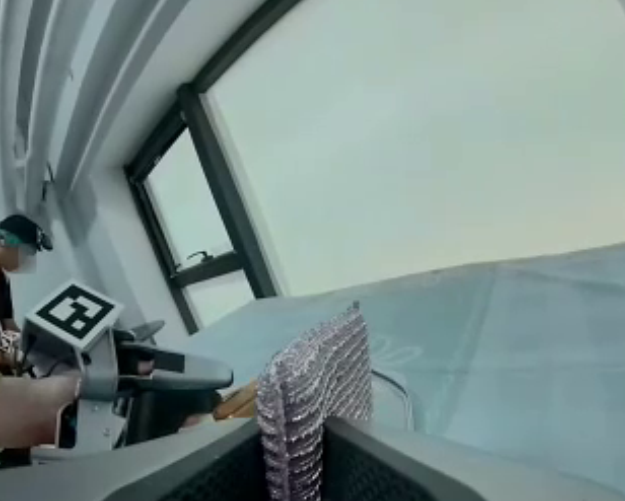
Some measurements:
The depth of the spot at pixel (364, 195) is 108.8 centimetres.
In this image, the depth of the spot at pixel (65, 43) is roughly 90.2 centimetres.
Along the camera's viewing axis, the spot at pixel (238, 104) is 130.9 centimetres out.
